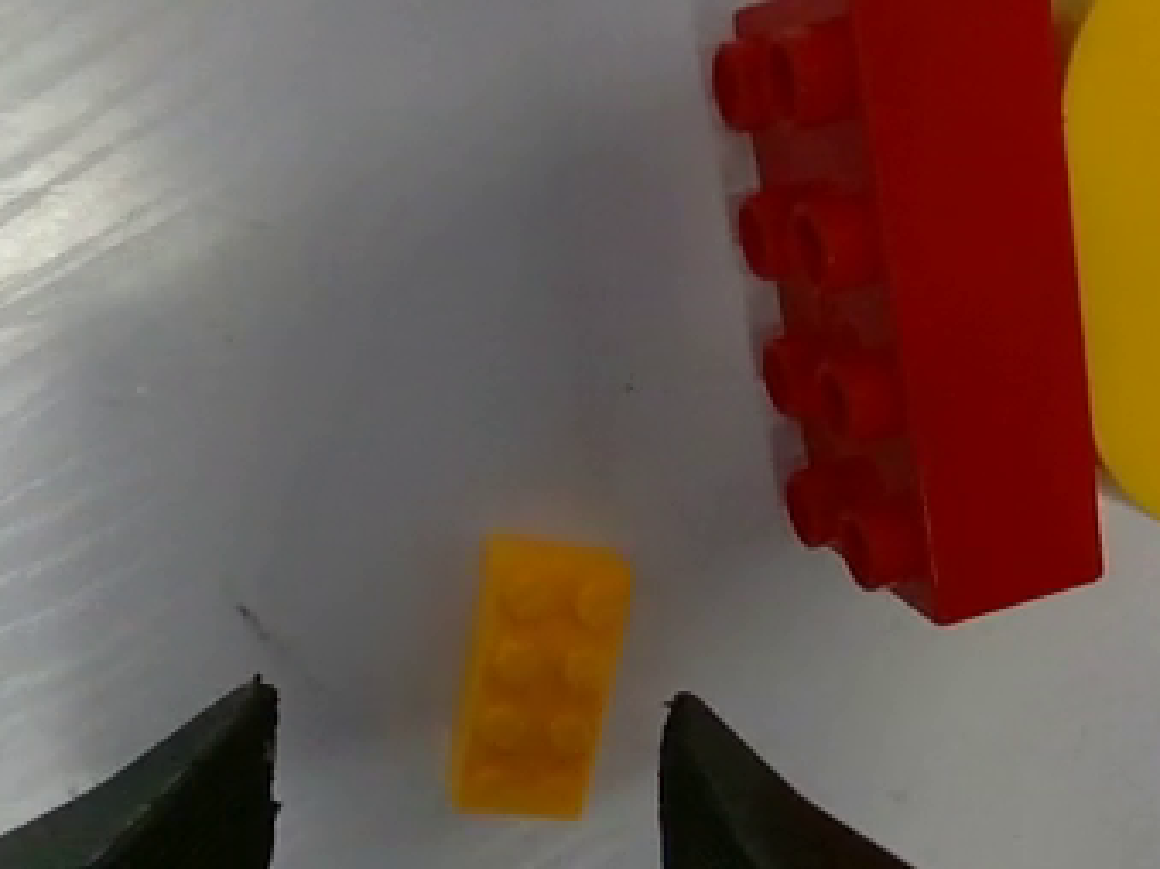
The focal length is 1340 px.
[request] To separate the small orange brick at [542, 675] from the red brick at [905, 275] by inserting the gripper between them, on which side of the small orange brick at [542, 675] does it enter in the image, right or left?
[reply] right
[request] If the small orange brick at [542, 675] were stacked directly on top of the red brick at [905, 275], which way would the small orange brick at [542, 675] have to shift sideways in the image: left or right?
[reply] right
